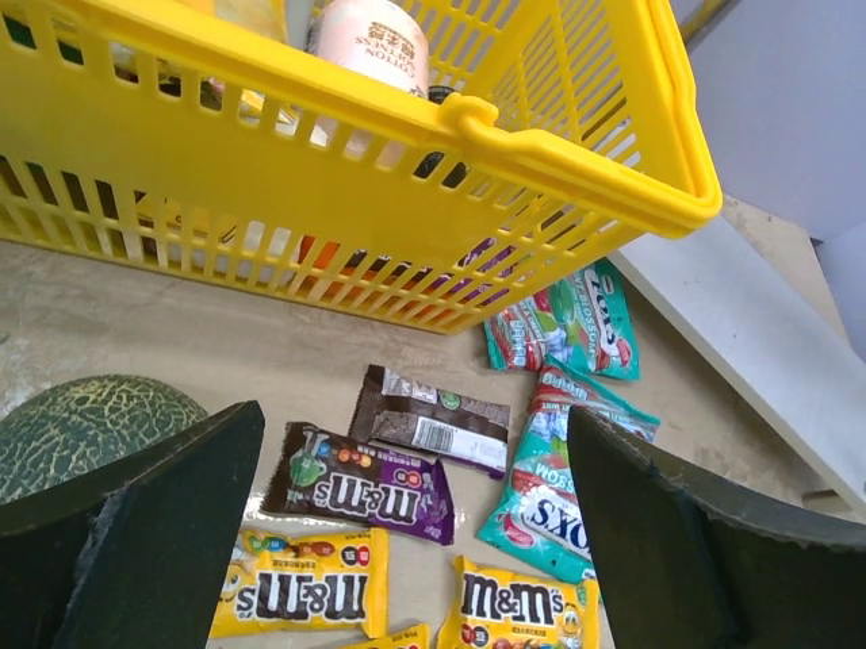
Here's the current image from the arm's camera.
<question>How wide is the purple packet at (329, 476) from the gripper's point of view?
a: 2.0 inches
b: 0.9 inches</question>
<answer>a</answer>
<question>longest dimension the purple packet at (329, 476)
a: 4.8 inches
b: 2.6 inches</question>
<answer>a</answer>
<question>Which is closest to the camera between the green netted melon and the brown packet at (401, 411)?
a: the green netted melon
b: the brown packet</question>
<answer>a</answer>
